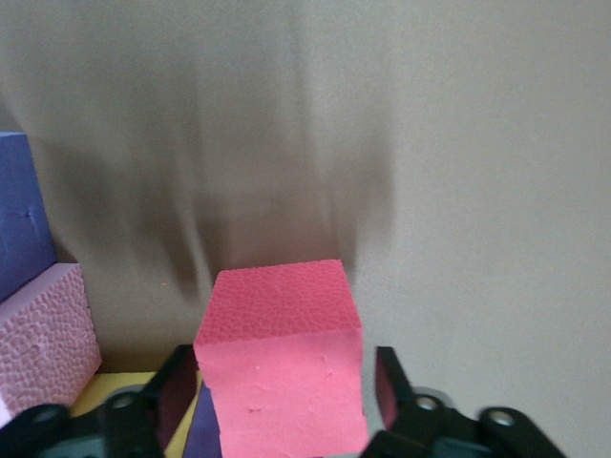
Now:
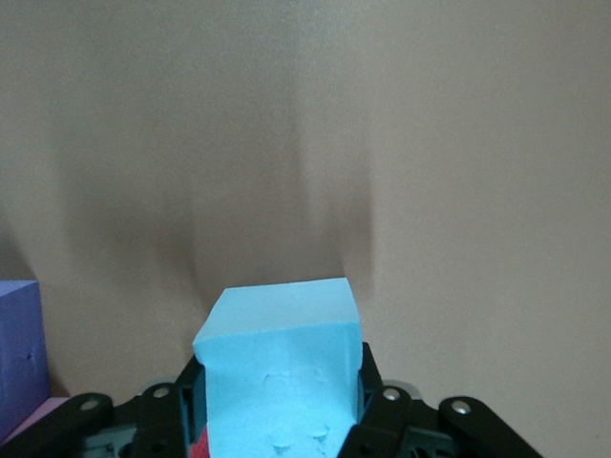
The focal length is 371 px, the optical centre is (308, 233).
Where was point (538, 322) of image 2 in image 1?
[580, 195]
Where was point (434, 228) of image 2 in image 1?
[476, 78]
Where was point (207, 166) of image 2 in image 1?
out of view
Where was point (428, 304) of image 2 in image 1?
[460, 170]
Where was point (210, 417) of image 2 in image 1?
moved
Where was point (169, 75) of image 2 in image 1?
out of view
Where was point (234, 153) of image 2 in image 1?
out of view
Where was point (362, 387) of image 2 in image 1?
on the gripper
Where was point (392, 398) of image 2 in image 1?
on the gripper
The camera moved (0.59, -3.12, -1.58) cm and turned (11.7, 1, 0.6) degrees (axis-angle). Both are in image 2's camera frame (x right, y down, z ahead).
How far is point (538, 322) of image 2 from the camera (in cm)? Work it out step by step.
Same point in image 1: (580, 195)
Lens distortion: small
Without the rotation = (580, 195) rotated by (-11.7, -1, -0.6) degrees = (570, 268)
Shift in y = 268 - 322 = -54 px
Pixels from centre = 268 - 233 = 35 px
Depth = (focal length * move down - pixels from centre * move ahead) / shift = (371 * (-3.12) - 35 * (-1.58)) / (-54) = (-1157.52 - (-55.3)) / (-54) = -1102.22 / (-54) = 20.4 cm
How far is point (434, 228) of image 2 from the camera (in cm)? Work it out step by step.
Same point in image 1: (476, 78)
Lens distortion: small
Without the rotation = (476, 78) rotated by (-11.7, -1, -0.6) degrees = (457, 160)
Shift in y = 160 - 228 = -68 px
Pixels from centre = 160 - 233 = -73 px
Depth = (focal length * move down - pixels from centre * move ahead) / shift = (371 * (-3.12) - (-73) * (-1.58)) / (-68) = (-1157.52 - 115.34) / (-68) = -1272.86 / (-68) = 18.7 cm
